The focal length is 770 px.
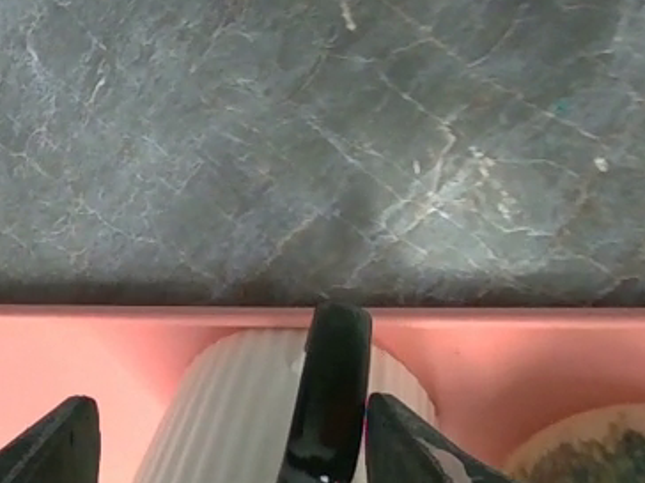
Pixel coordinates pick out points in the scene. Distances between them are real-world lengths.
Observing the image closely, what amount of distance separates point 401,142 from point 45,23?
0.098 metres

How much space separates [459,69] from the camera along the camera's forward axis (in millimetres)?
193

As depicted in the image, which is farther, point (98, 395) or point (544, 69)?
point (98, 395)

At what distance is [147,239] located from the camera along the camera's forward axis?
22.6cm

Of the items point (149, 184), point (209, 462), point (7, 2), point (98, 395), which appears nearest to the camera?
point (209, 462)

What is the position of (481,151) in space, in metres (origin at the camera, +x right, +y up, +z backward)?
(0.039, 0.022, -0.202)

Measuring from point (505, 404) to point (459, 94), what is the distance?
3.78 inches

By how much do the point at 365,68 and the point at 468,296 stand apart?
0.071 meters

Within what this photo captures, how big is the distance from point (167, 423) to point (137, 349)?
42 millimetres

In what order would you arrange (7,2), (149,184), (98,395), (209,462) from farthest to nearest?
(98,395) → (149,184) → (7,2) → (209,462)

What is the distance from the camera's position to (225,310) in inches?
8.76

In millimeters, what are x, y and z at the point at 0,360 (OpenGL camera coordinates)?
(-111, -41, -251)

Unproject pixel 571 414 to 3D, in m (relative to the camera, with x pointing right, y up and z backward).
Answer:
(0.074, -0.052, -0.234)

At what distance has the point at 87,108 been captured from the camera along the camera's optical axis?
208 mm

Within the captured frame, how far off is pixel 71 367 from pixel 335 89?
0.424ft

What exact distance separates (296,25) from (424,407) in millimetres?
113

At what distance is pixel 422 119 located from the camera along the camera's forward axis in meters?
0.200

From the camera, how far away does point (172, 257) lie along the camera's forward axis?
0.228m

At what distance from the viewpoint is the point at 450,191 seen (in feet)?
0.682

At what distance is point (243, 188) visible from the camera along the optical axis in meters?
0.214

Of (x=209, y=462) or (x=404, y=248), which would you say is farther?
(x=404, y=248)

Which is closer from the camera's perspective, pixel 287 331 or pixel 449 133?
pixel 449 133

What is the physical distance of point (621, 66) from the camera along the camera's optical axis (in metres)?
0.189
